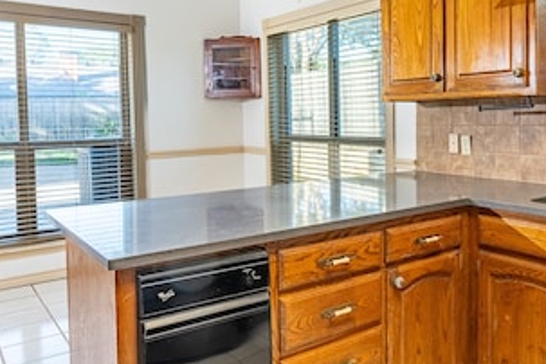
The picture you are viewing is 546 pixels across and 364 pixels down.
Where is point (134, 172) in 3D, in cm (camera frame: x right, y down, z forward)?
(-117, -11, 491)

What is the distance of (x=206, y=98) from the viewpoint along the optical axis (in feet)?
16.8

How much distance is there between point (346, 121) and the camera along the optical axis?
390cm

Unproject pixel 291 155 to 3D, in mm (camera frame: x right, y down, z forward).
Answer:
(188, -245, 4750)

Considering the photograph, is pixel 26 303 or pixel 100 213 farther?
pixel 26 303

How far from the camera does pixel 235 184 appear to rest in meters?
5.42

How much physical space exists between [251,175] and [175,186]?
715 millimetres

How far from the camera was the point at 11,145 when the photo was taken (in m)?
4.43

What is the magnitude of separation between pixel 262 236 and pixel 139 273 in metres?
0.36

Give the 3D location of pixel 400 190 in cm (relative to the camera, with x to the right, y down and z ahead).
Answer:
(63, 4, 248)

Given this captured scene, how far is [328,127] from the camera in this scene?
4112mm

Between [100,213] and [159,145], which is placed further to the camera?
[159,145]

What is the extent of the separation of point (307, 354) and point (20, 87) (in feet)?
11.6

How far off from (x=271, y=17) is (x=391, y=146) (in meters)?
1.94

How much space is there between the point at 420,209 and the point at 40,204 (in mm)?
3532

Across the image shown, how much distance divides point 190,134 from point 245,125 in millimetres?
554

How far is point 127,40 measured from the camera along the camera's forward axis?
477 centimetres

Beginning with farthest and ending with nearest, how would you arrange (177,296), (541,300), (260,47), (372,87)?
(260,47) → (372,87) → (541,300) → (177,296)

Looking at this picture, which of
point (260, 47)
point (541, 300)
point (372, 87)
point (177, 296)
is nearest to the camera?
point (177, 296)

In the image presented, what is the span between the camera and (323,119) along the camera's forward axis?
13.7 ft

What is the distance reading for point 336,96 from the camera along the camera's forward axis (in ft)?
13.1

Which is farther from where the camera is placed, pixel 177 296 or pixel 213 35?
pixel 213 35

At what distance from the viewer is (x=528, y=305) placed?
6.51 feet
